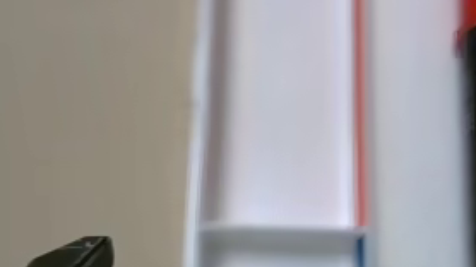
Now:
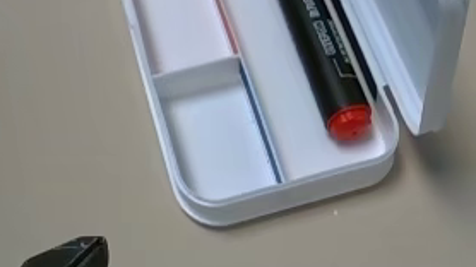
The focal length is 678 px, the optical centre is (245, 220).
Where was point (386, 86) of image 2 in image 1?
out of view
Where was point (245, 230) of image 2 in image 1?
out of view
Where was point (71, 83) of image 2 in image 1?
[73, 163]
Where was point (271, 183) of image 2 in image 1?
out of view
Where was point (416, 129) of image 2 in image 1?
out of view
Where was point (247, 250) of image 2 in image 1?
out of view
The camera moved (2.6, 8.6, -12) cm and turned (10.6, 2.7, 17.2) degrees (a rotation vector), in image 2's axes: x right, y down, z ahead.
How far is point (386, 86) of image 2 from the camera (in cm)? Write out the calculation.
Match in image 1: out of view, so can't triangulate
Estimated depth ≈ 25.9 cm
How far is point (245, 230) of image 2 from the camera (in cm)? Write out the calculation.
Match in image 1: out of view, so can't triangulate
Estimated depth ≈ 25.0 cm
